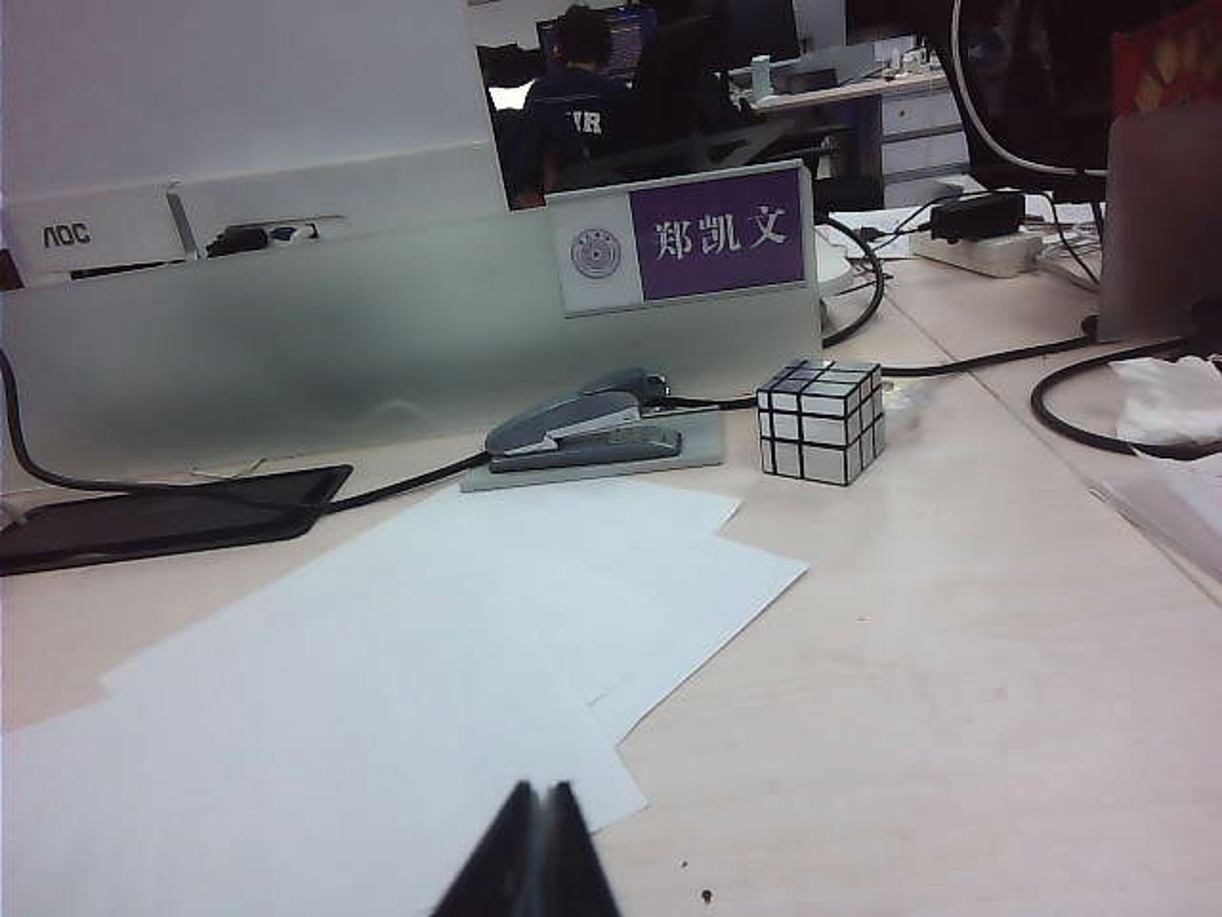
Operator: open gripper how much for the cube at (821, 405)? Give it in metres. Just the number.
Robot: 0.076
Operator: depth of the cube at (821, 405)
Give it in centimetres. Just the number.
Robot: 51.0
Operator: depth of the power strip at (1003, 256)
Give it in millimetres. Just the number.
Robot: 862
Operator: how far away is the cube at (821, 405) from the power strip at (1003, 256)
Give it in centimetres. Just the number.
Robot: 46.7
